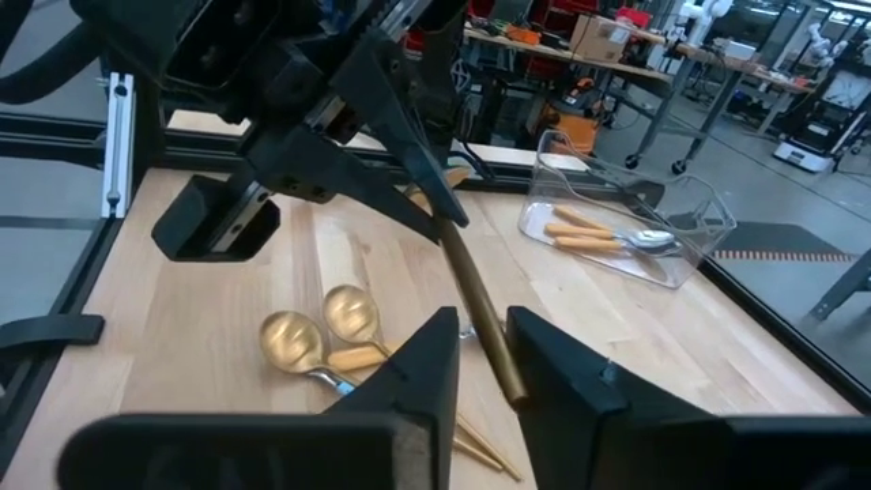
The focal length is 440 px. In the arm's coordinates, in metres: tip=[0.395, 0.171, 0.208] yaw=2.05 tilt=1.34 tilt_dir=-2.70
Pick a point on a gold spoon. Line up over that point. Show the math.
Gold spoon: pixel (351, 319)
Going straight down, the gripper lands: below the image
Error right in the image ~ -0.051 m
Error up in the image ~ 0.186 m
Image right, in the arm's axes = (cos(yaw), sin(yaw)) = (cos(2.05), sin(2.05)) = (-0.461, 0.887)
Image up, in the arm's axes = (-sin(yaw), cos(yaw)) = (-0.887, -0.461)
Move = error right * image right + error up * image up = -0.051 * (-0.461, 0.887) + 0.186 * (-0.887, -0.461) = (-0.141, -0.131) m
Target = tip + move = (0.395, 0.171) + (-0.141, -0.131) = (0.254, 0.040) m
Distance to move = sqrt((-0.141)**2 + (-0.131)**2) = 0.192 m
Lined up already (within 0.02 m)? 0.192 >= 0.02, so no
